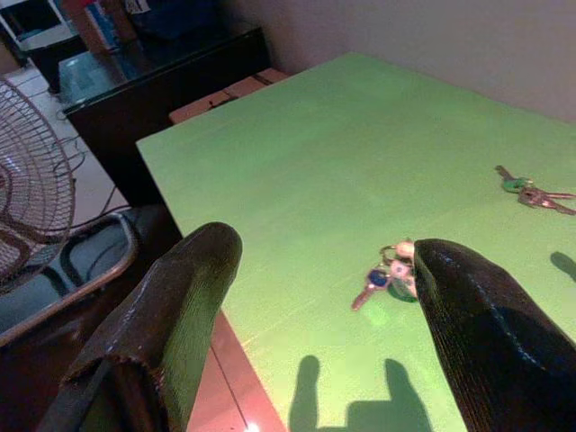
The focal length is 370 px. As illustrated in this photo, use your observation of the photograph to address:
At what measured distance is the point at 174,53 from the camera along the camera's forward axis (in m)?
0.87

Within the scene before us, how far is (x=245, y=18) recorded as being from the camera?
95.8 centimetres

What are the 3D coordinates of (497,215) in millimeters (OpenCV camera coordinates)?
(190, -4, 341)

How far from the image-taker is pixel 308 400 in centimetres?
25.6

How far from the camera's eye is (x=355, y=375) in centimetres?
26.1

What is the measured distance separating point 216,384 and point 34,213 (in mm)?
510

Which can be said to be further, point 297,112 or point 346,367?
point 297,112

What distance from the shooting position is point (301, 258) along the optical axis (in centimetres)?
34.7

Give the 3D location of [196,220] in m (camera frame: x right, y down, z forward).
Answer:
(-0.111, 0.001, 0.416)

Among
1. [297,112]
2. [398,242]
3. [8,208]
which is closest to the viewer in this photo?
[398,242]

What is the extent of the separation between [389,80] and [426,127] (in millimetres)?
148

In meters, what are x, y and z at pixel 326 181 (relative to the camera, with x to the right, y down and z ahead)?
(0.037, -0.044, 0.424)

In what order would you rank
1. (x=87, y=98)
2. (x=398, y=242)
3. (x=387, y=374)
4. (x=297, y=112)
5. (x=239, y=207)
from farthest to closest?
1. (x=87, y=98)
2. (x=297, y=112)
3. (x=239, y=207)
4. (x=398, y=242)
5. (x=387, y=374)

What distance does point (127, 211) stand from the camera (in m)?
0.83

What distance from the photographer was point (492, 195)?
360mm

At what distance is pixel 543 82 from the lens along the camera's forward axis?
42.1 centimetres

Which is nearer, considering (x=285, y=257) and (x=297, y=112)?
(x=285, y=257)

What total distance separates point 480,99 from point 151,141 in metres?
0.48

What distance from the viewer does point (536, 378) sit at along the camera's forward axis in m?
0.06

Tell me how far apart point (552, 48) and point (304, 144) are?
0.968 feet

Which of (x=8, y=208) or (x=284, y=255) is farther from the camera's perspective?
(x=8, y=208)

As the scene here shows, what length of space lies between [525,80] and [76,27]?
111.3 cm

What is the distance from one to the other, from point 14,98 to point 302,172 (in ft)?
1.53
